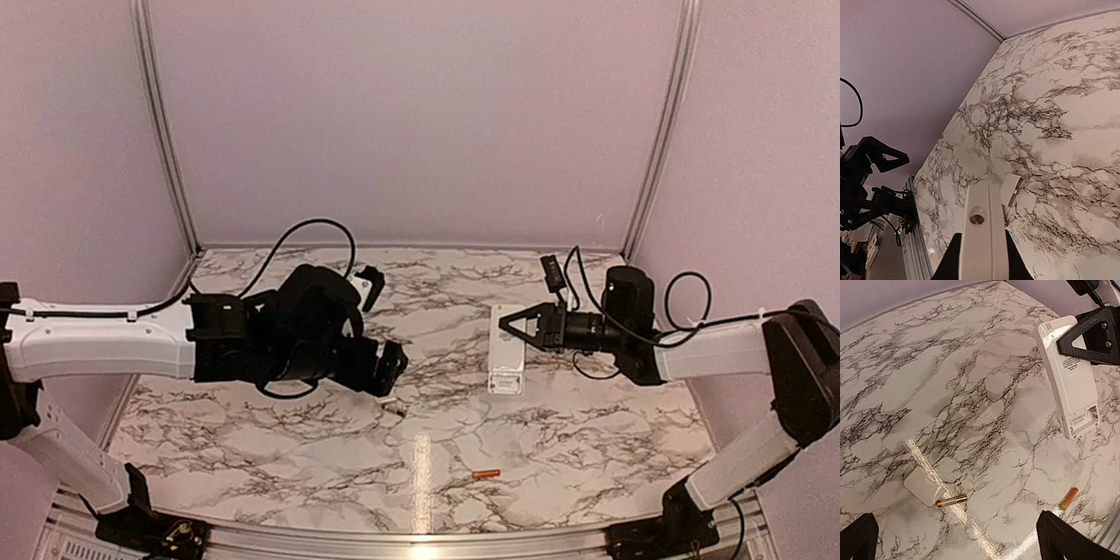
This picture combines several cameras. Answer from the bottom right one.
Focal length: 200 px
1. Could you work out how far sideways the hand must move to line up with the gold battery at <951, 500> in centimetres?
0.7 left
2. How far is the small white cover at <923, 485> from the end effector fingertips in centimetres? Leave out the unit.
18.6
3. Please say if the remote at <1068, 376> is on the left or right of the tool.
right
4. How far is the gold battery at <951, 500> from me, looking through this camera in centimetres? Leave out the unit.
27.0
